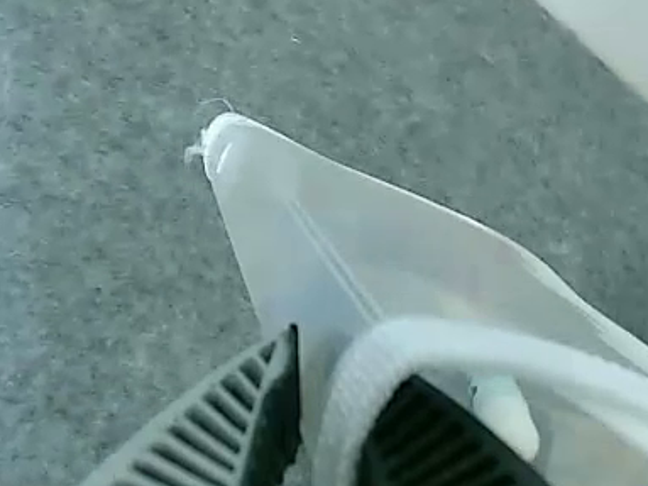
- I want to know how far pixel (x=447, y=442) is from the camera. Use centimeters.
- It's roughly 9.7 cm from the lens.
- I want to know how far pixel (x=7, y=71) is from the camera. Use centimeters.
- It's roughly 33.8 cm from the lens.
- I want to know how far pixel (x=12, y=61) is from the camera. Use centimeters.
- It's roughly 34.0 cm from the lens.
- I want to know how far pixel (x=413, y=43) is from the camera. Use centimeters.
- It's roughly 40.7 cm from the lens.
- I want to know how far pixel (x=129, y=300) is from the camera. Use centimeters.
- It's roughly 31.9 cm from the lens.
